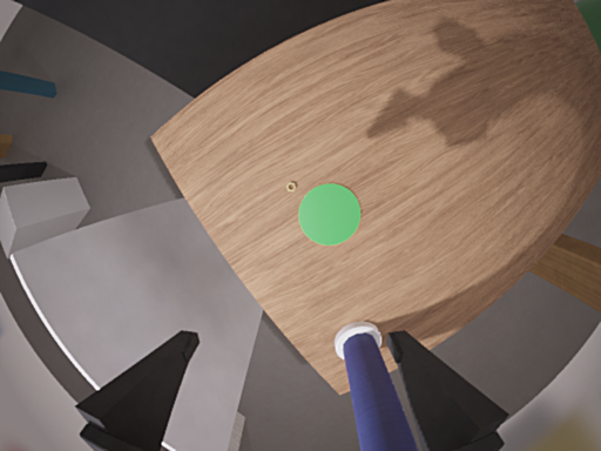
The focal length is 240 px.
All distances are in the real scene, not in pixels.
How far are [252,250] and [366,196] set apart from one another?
203mm

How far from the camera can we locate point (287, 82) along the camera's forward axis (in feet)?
1.09

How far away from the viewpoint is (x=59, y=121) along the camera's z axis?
102.8 centimetres

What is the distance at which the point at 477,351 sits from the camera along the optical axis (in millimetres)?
1409

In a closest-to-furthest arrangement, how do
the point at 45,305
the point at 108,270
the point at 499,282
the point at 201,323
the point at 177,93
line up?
1. the point at 45,305
2. the point at 499,282
3. the point at 108,270
4. the point at 201,323
5. the point at 177,93

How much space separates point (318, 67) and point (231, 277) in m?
0.98

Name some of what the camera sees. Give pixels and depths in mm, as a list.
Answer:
- coaster (329,214): 373 mm

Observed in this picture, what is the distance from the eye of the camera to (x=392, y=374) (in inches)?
55.98

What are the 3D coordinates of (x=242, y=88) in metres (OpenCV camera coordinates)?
(-0.092, -0.216, 0.333)

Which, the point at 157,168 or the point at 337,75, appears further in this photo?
the point at 157,168

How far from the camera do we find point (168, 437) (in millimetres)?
334

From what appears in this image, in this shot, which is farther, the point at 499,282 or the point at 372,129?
the point at 499,282

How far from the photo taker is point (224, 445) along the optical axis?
1.445 ft

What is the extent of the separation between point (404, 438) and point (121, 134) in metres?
1.66

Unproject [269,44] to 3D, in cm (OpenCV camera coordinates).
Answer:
(-11.8, -68.9, 73.6)

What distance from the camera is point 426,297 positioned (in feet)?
1.35

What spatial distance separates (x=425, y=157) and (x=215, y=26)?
644 mm

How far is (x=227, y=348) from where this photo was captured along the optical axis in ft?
2.48
